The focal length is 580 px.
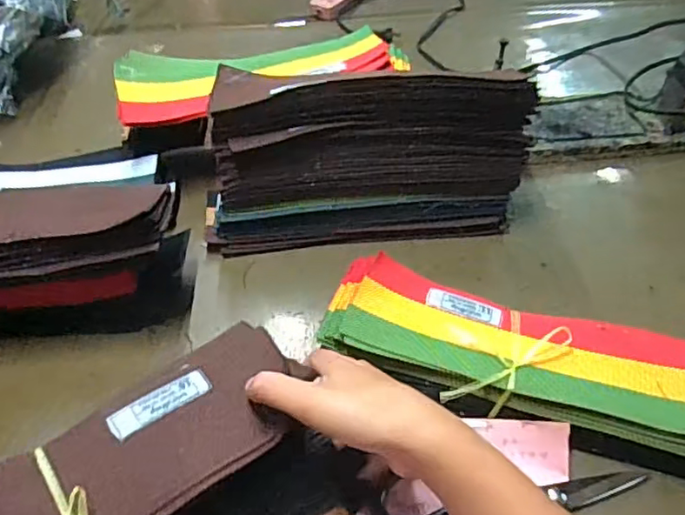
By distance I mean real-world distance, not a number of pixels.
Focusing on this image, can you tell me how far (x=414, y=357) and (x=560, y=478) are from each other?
0.429 ft

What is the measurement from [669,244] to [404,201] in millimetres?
264

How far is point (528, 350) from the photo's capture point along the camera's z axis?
43.9 cm

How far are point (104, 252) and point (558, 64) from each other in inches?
26.89

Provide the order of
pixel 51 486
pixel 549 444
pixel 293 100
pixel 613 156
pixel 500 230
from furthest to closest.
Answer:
pixel 613 156, pixel 500 230, pixel 293 100, pixel 549 444, pixel 51 486

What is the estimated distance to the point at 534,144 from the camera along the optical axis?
660 mm

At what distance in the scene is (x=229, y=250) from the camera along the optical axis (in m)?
0.570

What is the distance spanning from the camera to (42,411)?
46.0 cm

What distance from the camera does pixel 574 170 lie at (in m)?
0.660

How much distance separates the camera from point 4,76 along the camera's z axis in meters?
0.702

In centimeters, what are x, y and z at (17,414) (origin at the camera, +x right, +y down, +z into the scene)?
(-25.4, 12.3, 45.7)

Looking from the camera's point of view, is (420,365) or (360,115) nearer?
(420,365)

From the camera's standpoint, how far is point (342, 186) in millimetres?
551

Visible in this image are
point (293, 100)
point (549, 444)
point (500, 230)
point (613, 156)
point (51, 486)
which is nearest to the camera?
point (51, 486)

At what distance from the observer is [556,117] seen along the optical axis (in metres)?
0.704

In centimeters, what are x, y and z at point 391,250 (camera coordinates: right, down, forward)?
(4.9, -0.6, 57.9)

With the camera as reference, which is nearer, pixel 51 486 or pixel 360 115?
pixel 51 486

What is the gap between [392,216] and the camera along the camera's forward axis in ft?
1.870

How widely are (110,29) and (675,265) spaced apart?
0.865m

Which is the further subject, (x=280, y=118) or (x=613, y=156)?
(x=613, y=156)

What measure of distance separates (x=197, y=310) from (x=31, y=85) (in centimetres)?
57.7

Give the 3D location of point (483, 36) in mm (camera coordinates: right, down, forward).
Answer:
(369, -578, 1525)

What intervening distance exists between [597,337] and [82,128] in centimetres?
68.7
